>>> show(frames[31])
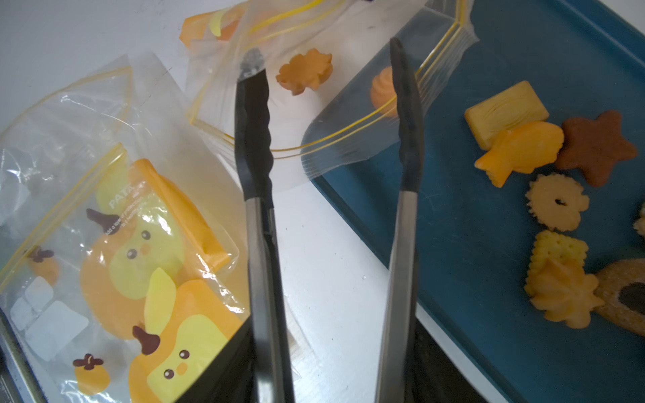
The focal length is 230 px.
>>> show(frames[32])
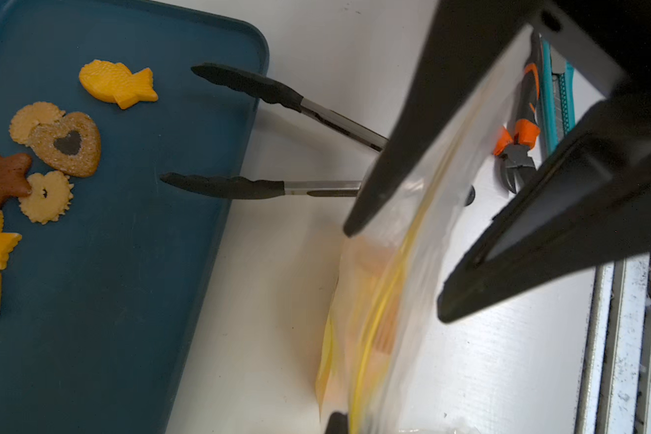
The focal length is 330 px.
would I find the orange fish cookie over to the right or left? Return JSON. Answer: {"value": "left"}
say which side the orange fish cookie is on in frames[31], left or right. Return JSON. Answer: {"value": "right"}
